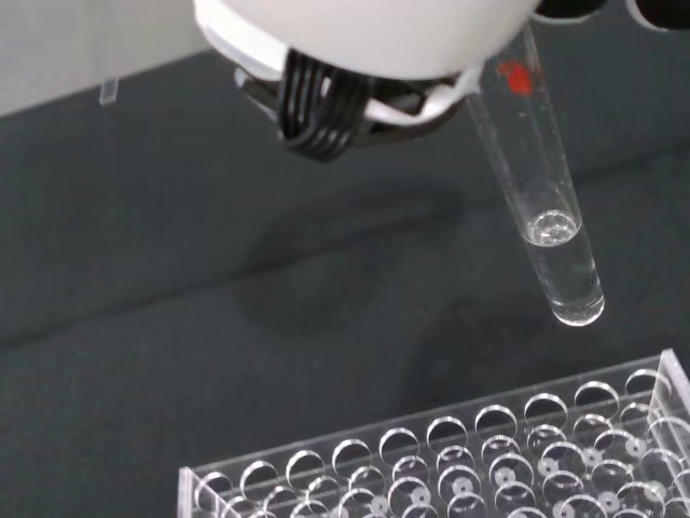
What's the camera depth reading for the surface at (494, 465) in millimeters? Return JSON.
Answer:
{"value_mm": 370}
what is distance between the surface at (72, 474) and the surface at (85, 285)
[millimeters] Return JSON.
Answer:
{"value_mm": 167}
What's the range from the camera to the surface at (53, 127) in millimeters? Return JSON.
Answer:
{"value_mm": 713}
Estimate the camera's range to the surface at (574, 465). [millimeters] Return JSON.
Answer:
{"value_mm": 363}
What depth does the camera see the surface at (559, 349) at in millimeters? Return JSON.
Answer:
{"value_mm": 416}
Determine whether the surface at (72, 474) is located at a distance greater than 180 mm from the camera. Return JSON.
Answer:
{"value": true}
